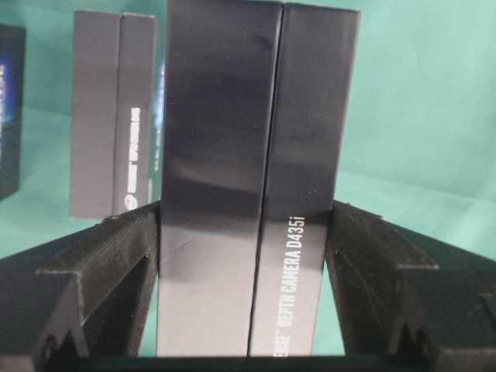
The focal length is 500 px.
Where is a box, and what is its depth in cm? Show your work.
Position in the image: (12, 36)
Endpoints: (12, 26), (12, 192)
Size in pixels = 192 − 26 = 166 px
Actual size ≈ 14.3 cm
Distance = focal length × actual size ÷ size in pixels = 500 × 14.3 ÷ 166 = 43.1 cm
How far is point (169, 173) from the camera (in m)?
0.142
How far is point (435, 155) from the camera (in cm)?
44.2
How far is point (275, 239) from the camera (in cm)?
15.0
